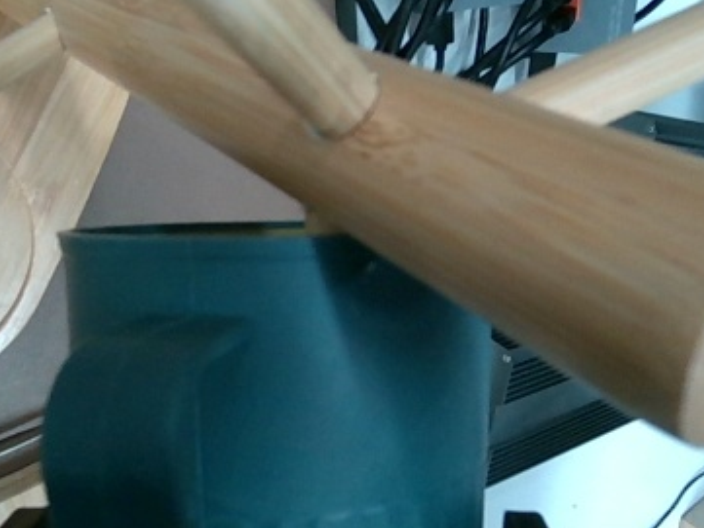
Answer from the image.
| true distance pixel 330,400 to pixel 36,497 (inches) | 12.3 |
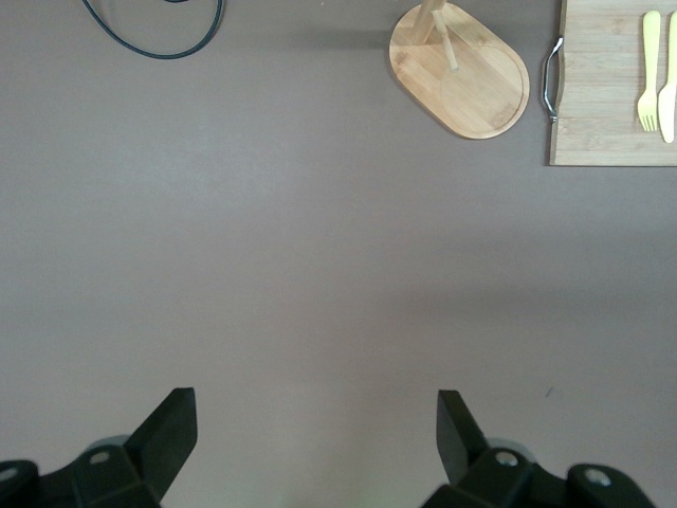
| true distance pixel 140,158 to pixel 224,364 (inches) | 13.5 |
